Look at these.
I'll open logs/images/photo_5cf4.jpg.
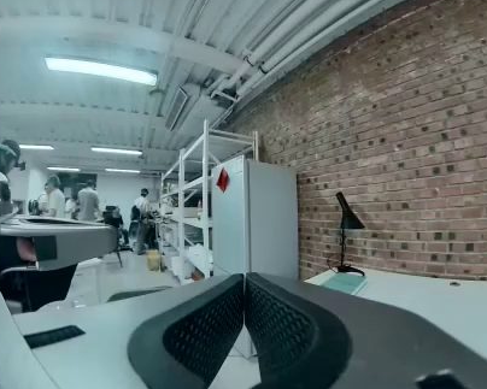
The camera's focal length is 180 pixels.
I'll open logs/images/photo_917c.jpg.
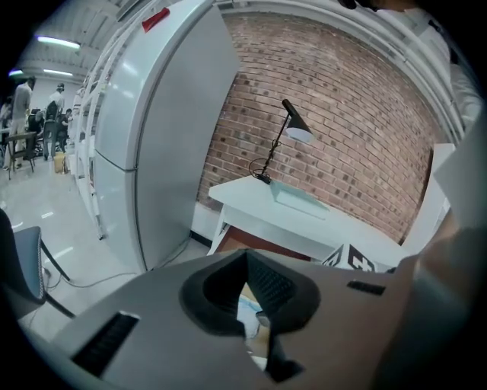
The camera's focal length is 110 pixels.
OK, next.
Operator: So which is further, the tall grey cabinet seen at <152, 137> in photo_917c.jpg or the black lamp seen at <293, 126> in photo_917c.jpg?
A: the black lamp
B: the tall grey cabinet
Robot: A
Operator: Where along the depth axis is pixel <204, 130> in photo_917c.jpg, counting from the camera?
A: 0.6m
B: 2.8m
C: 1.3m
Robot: A
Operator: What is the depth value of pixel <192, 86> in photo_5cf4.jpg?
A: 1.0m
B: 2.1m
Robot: B
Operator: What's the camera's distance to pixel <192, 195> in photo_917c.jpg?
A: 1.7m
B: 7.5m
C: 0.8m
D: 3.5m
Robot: C
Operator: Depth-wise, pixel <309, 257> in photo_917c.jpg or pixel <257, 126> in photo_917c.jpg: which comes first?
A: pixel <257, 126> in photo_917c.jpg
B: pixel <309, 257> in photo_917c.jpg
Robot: B
